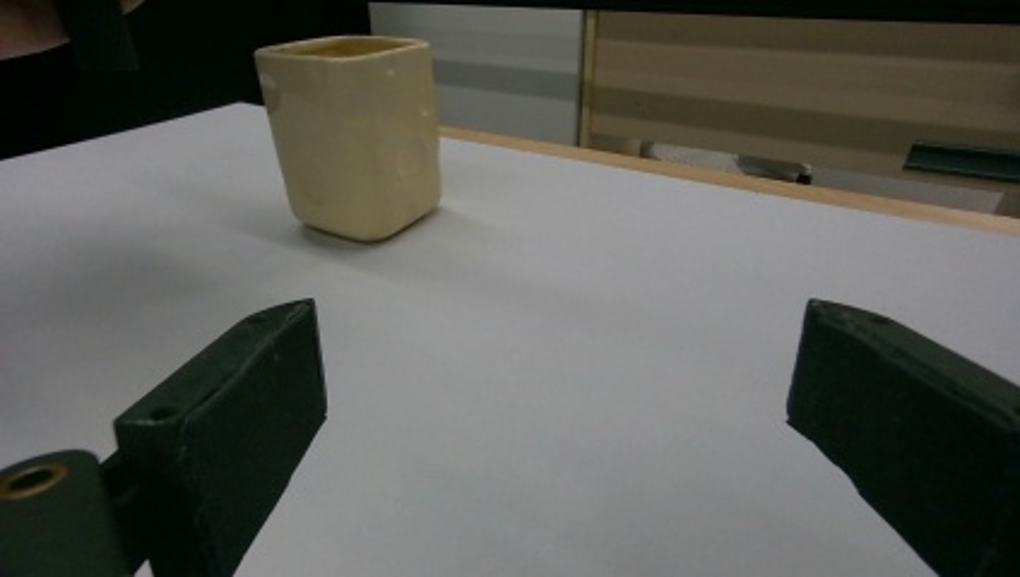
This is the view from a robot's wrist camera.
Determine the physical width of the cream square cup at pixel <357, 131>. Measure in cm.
about 9.6 cm

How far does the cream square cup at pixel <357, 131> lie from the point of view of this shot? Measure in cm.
about 28.5 cm

